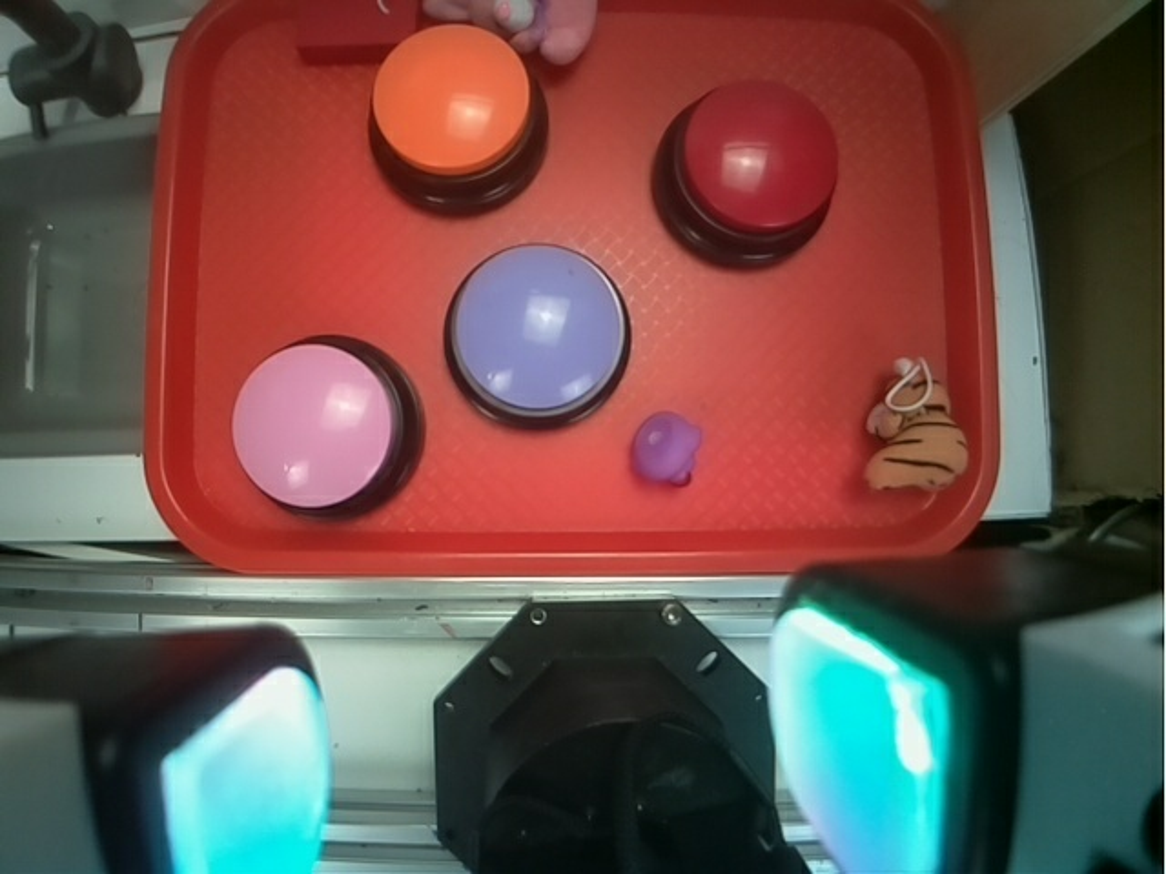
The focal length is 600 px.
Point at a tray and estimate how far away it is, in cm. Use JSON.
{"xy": [183, 274], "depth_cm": 26.7}
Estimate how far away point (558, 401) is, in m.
0.253
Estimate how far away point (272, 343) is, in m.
0.271
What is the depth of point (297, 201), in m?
0.274
